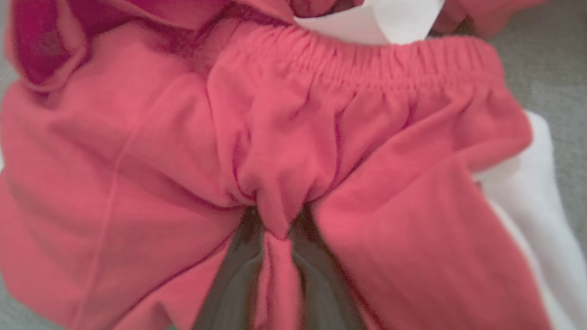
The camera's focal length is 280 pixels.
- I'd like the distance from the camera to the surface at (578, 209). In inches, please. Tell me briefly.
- The distance between the lens and the surface at (578, 209) is 3.7 in.
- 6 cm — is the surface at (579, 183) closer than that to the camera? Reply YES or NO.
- NO
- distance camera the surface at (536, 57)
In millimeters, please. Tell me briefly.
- The camera sees the surface at (536, 57) at a depth of 126 mm.
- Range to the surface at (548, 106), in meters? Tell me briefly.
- Looking through the camera, the surface at (548, 106) is about 0.114 m away.
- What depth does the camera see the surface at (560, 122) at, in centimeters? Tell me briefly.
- In this image, the depth of the surface at (560, 122) is roughly 11.1 cm.
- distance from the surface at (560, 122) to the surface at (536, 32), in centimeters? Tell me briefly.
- The 3D distance between the surface at (560, 122) and the surface at (536, 32) comes to 5.0 cm.
